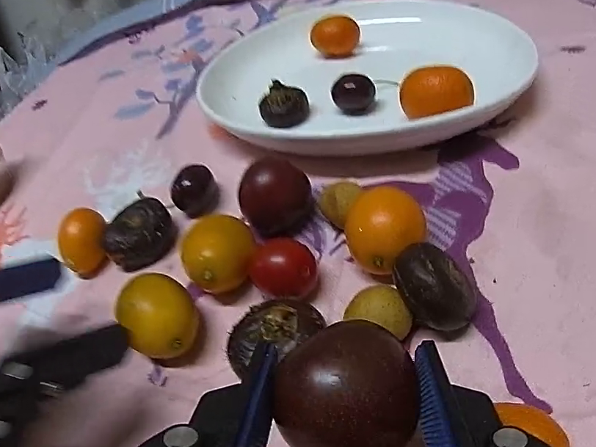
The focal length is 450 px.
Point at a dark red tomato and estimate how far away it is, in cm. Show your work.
Location: (280, 264)
Endpoints: (249, 267), (316, 267)
Span in pixels = 316 − 249 = 67 px
True span ≈ 3.0 cm
Depth = focal length × true span / span in pixels = 450 × 3.0 / 67 = 20.1 cm
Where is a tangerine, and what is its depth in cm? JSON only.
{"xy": [436, 89], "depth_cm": 24.7}
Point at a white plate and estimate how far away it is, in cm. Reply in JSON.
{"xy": [403, 32], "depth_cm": 38.3}
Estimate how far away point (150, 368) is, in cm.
18.8
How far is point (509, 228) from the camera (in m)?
0.214
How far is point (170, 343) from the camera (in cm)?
17.8
